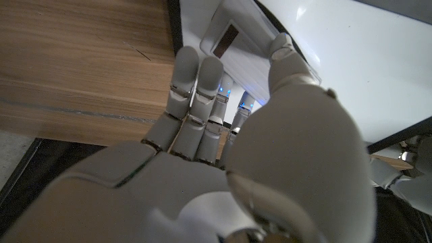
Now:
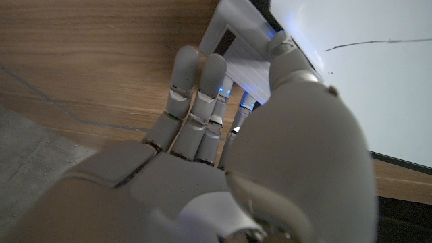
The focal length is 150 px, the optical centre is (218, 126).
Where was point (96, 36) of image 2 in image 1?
out of view
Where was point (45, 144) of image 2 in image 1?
out of view
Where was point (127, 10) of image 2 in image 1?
out of view
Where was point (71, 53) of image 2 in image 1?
out of view
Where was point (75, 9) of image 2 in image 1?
out of view
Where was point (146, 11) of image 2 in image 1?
out of view
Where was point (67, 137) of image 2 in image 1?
out of view
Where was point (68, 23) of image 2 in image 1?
out of view
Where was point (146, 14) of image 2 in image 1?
out of view
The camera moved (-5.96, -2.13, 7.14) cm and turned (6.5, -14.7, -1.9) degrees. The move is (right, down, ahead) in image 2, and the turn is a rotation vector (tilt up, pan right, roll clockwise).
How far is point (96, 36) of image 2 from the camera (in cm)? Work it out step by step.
Match in image 1: out of view, so can't triangulate
Depth ≈ 17.4 cm
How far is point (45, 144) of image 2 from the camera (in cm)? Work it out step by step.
Match in image 1: out of view, so can't triangulate
Depth ≈ 49.7 cm
